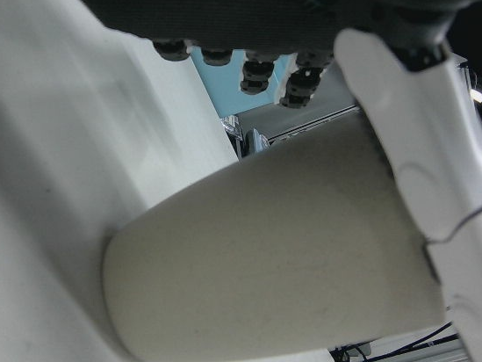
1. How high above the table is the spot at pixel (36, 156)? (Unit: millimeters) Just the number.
0
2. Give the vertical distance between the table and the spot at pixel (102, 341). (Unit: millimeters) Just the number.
0
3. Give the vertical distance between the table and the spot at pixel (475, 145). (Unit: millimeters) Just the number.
124
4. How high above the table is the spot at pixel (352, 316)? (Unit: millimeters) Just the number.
82
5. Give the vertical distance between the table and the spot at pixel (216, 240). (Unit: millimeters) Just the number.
50
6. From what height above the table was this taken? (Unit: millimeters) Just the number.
87
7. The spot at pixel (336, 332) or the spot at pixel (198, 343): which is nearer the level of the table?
spot at pixel (198, 343)
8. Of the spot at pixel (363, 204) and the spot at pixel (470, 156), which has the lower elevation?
spot at pixel (363, 204)
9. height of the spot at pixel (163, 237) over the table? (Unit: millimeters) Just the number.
31
